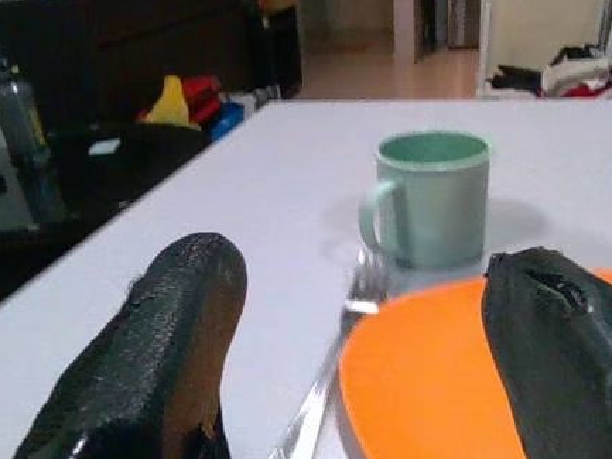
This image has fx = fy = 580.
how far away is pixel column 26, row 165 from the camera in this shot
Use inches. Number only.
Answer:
57.3
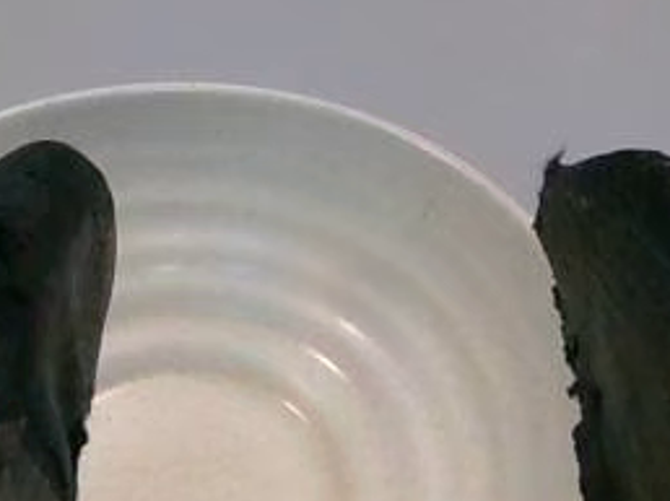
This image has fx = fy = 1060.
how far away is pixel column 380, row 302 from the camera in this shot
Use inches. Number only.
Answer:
9.8
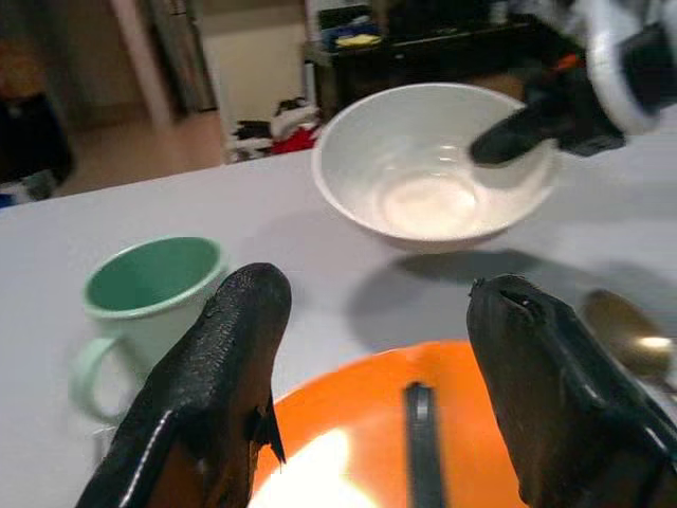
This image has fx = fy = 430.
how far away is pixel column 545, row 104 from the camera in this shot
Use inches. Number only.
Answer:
10.1
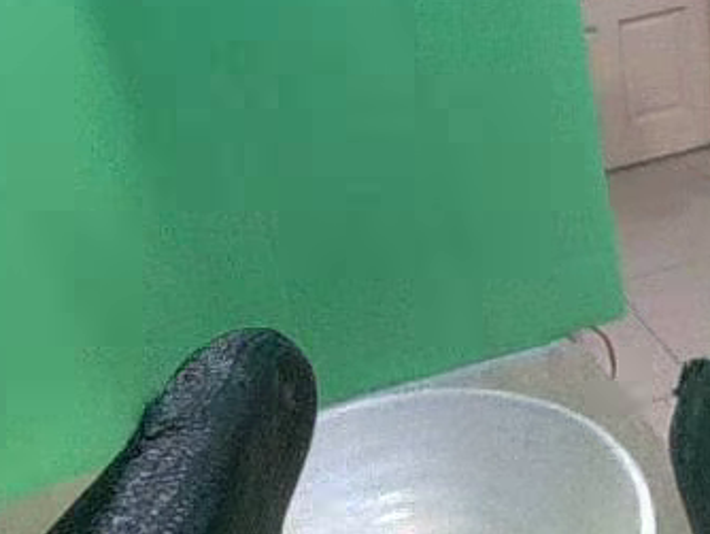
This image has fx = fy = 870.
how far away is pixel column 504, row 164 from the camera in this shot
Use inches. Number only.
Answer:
16.0
